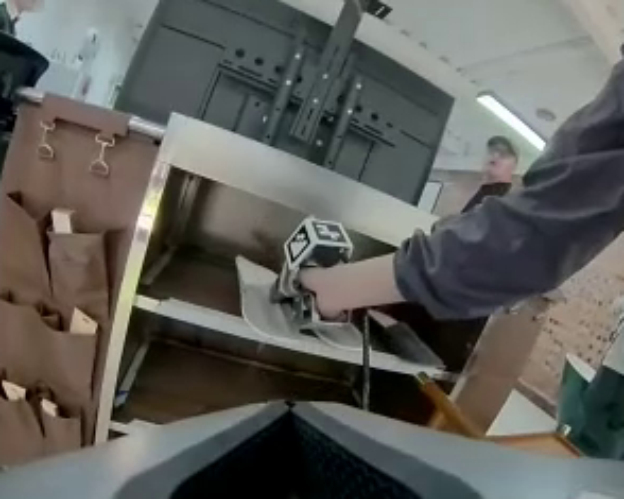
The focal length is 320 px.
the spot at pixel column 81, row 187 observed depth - 43.6cm
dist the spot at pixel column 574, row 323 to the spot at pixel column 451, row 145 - 328.4cm
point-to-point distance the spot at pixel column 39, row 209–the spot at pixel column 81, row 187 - 8.8cm
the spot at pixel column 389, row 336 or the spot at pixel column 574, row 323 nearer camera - the spot at pixel column 389, row 336
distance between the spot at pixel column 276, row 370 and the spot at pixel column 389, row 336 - 46.8cm
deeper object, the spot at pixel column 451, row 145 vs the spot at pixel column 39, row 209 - the spot at pixel column 451, row 145
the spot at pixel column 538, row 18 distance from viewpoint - 183.1cm
